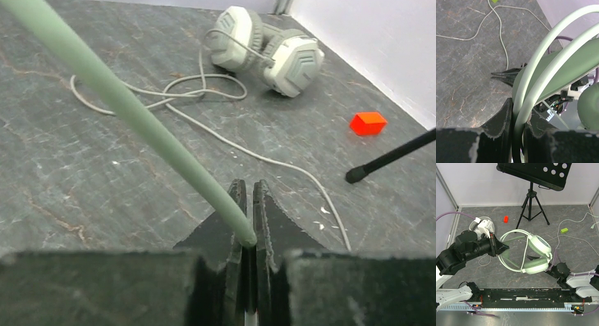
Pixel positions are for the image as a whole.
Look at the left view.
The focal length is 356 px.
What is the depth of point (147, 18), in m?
0.61
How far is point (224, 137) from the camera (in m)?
0.44
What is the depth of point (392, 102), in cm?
68.0
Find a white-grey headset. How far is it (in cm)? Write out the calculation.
Position in the image: (270, 43)
Edges: (211, 28), (317, 74)
Apparent size = √((317 − 211)² + (74 − 28)²) = 116 px
Actual size ≈ 17.0 cm
Distance = focal length × actual size / apparent size = 356 × 17.0 / 116 = 52.2 cm
